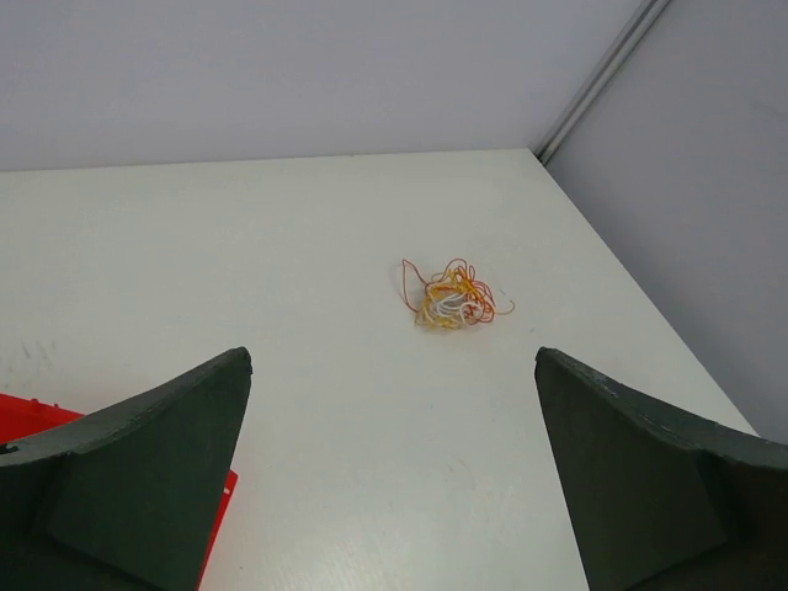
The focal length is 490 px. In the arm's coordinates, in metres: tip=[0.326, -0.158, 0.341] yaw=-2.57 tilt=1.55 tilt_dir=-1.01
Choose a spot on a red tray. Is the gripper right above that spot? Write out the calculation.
Red tray: pixel (22, 418)
Spot straight below the gripper: (252, 554)
Error right in the image ≈ -0.174 m
Error up in the image ≈ 0.060 m
Image right, in the arm's axes = (cos(yaw), sin(yaw)) = (cos(-2.57), sin(-2.57)) = (-0.841, -0.541)
Image up, in the arm's axes = (-sin(yaw), cos(yaw)) = (0.541, -0.841)
Move = error right × image right + error up × image up = -0.174 × (-0.841, -0.541) + 0.060 × (0.541, -0.841) = (0.179, 0.044) m
Target = tip + move = (0.326, -0.158) + (0.179, 0.044) = (0.505, -0.114) m
Distance to move = √(0.179² + 0.044²) = 0.184 m
Lined up (within 0.02 m)? 0.184 ≥ 0.02, so no
